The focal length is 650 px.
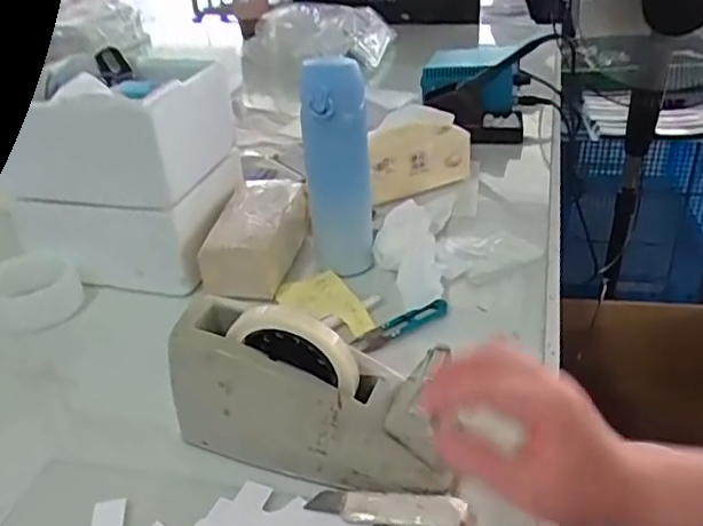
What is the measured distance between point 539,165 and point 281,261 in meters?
0.529

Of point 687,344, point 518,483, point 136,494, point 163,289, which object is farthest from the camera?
point 687,344

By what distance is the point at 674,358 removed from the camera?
1009 mm

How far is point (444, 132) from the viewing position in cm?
83.3

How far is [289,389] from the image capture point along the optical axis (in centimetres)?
45.4

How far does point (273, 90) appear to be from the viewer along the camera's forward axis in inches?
53.01

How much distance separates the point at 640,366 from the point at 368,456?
722 mm

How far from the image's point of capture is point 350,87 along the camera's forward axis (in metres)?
0.614

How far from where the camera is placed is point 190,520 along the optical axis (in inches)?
17.67

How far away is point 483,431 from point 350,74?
38.0cm

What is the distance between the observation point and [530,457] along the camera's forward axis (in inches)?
13.45

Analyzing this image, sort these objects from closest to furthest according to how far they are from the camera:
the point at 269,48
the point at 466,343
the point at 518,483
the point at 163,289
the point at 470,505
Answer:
the point at 518,483, the point at 470,505, the point at 466,343, the point at 163,289, the point at 269,48

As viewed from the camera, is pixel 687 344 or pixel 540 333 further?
pixel 687 344

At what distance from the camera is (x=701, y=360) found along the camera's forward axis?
1.005 metres

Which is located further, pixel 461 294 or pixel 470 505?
pixel 461 294

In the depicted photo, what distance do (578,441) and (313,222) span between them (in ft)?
1.379

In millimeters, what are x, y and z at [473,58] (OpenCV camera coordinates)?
(191, -321, 1027)

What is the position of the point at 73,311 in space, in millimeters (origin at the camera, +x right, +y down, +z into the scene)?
(-290, 51, 683)

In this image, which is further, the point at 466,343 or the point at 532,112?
the point at 532,112

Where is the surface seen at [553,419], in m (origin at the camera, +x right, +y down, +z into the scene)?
(0.105, 0.082, 0.342)

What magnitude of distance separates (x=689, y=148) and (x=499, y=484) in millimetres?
1522

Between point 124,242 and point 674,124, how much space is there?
1288 millimetres

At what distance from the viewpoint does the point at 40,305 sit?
26.28 inches
